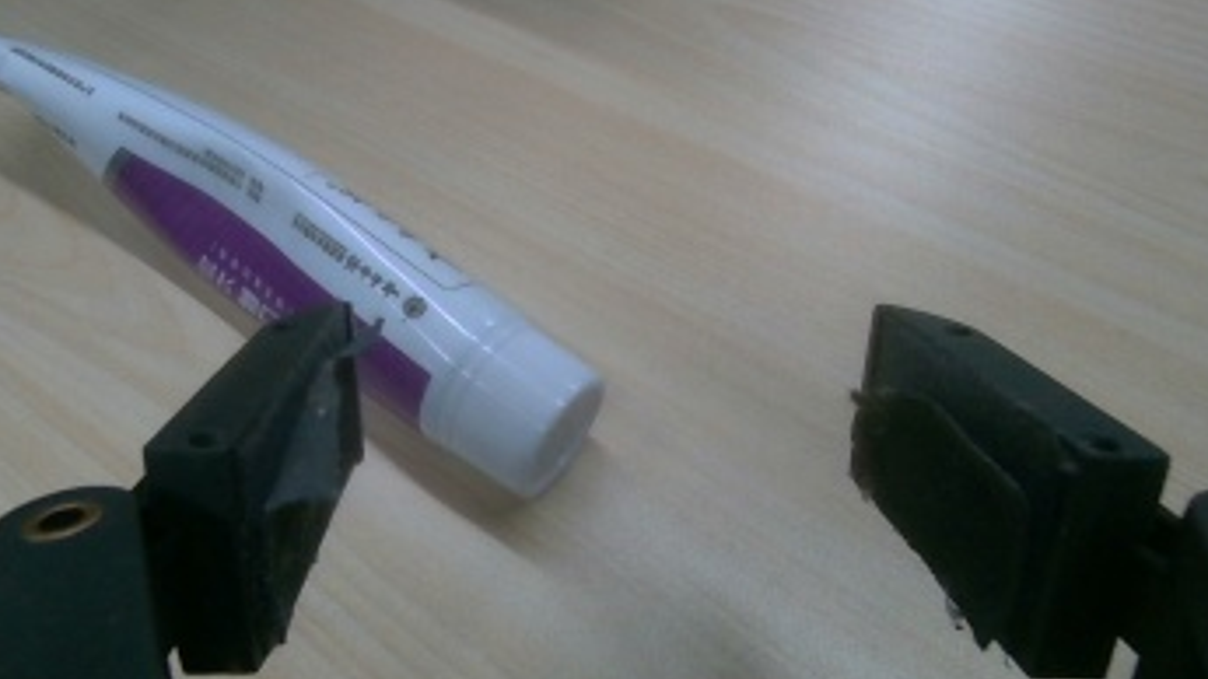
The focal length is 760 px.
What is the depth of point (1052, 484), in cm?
6.6
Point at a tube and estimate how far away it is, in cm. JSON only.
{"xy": [267, 225], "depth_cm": 16.0}
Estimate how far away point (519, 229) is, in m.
0.20
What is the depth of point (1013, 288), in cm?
18.1
